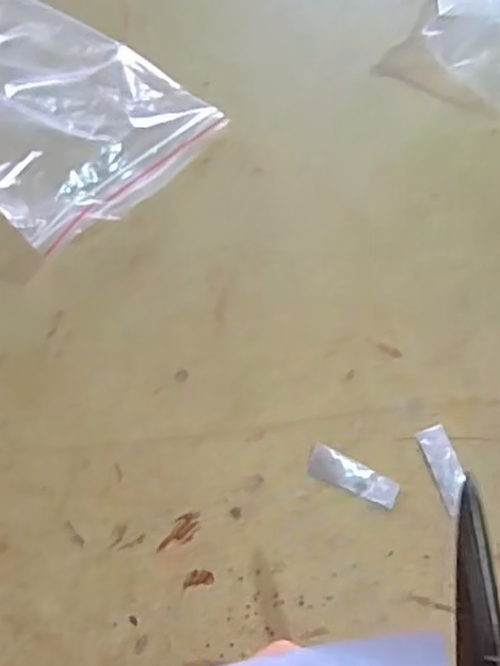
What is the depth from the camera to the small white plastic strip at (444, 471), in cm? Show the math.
Edges: (420, 431), (456, 516)
Real size across the line of sight ≈ 4.7 cm
Size in pixels = √((456 - 420)² + (516 - 431)²) = 92 px
Focal length ≈ 700 px
Distance from the camera = focal length · real size / size in pixels = 700 · 4.7 / 92 = 35.8 cm
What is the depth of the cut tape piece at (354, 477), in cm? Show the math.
Edges: (309, 457), (397, 500)
Real size across the line of sight ≈ 5.0 cm
Size in pixels = √((397 - 309)² + (500 - 457)²) = 98 px
Distance from the camera = focal length · real size / size in pixels = 700 · 5.0 / 98 = 35.7 cm
